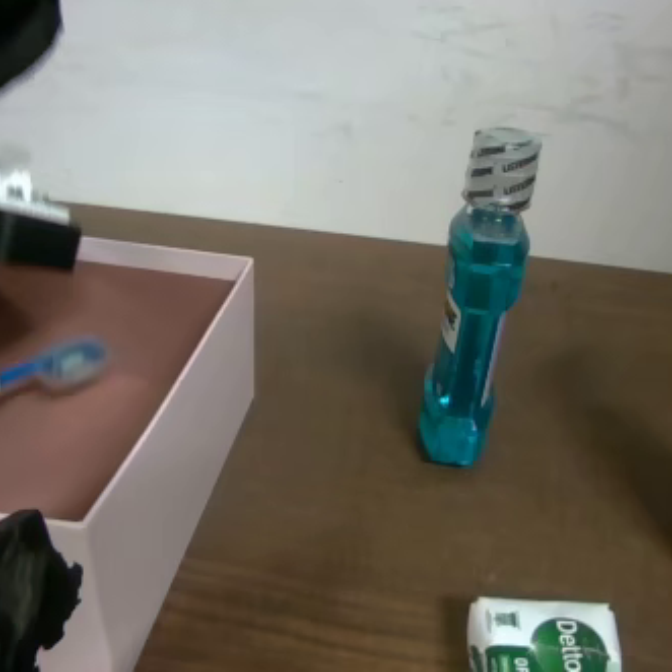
finger alignment to the soap bar at (526, 634) (inches):
2.3 right, then 5.5 down
required lateral move for the blue bottle at (486, 234):
right
the blue bottle at (486, 234) ahead of fingertips along the approach axis (inches):
8.4
the soap bar at (526, 634) distance along gripper axis (inches):
3.8
